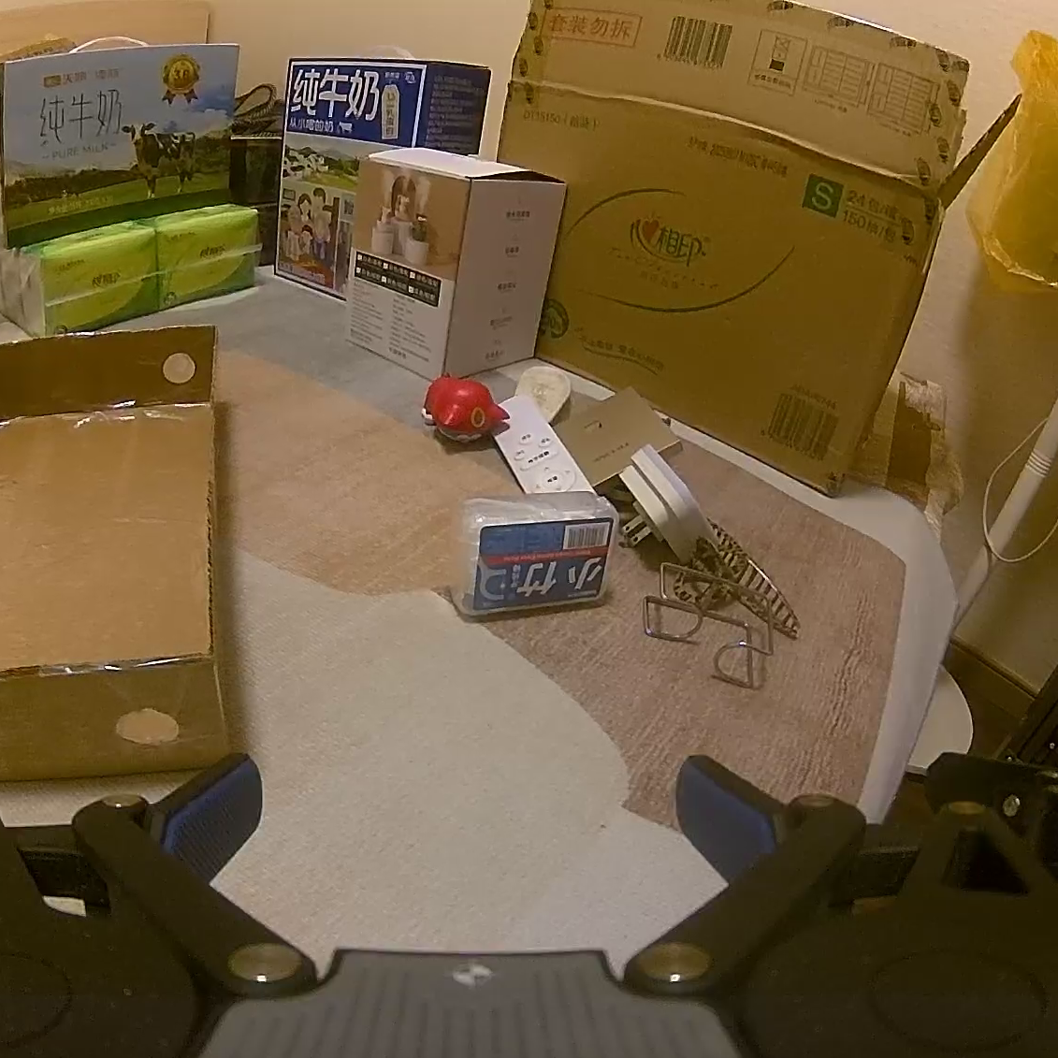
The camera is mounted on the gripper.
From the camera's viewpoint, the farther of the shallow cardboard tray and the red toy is the red toy.
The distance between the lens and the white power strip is 46.4 cm.
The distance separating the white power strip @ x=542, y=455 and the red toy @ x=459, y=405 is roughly 6.8 cm.
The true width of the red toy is 6.2 cm.
